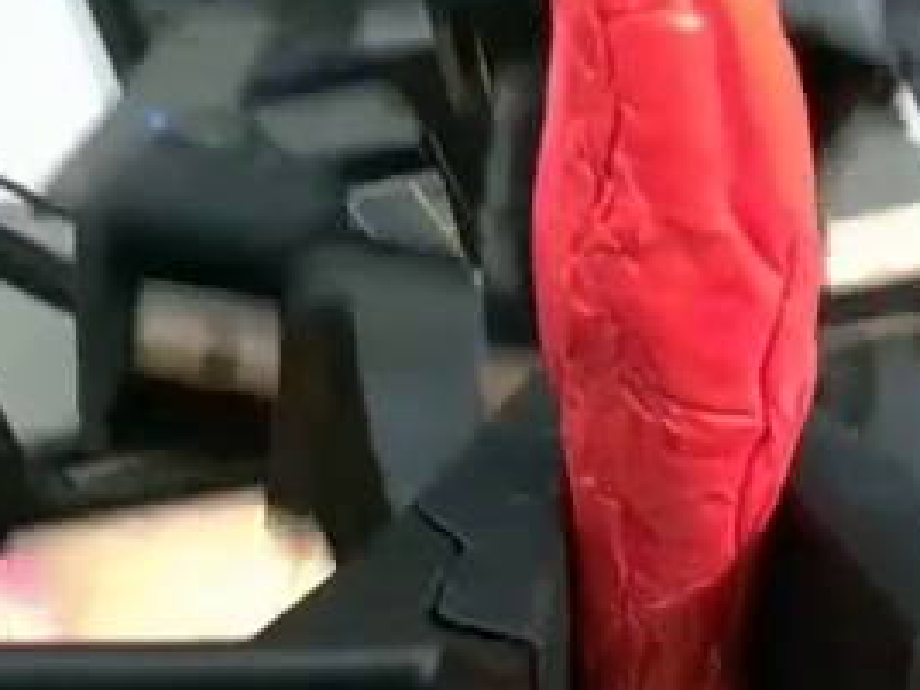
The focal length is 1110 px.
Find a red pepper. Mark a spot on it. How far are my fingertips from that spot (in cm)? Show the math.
Where the fingertips would meet: pixel (658, 404), depth ≈ 10.9 cm
Red pepper: pixel (657, 252), depth ≈ 7.5 cm
Ahead = object depth - fingertip depth = 7.5 - 10.9 = -3.4 cm
Right of the fingertips ≈ -0.3 cm
Down from the fingertips ≈ -1.6 cm
Straight-line distance = sqrt(ahead^2 + right^2 + down^2) = sqrt((-3.4)^2 + (-0.3)^2 + (-1.6)^2) = 3.8 cm
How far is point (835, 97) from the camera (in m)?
0.203
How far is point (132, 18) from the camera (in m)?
3.591
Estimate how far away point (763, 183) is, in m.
0.074
